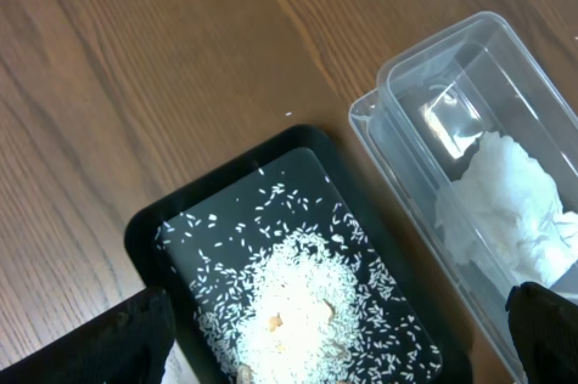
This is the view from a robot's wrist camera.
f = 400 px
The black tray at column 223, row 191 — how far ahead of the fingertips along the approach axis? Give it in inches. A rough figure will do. 10 inches
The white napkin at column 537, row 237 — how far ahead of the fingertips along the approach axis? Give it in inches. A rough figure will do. 9 inches
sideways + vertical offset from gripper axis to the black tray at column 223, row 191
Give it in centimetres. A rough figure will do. Left: 11 centimetres / down: 11 centimetres
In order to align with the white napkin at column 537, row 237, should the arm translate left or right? Right
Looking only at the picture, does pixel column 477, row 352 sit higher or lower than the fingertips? Lower
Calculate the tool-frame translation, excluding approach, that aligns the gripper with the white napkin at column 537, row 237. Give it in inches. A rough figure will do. Right: 7 inches / down: 6 inches
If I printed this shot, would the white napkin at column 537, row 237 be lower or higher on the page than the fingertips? Higher
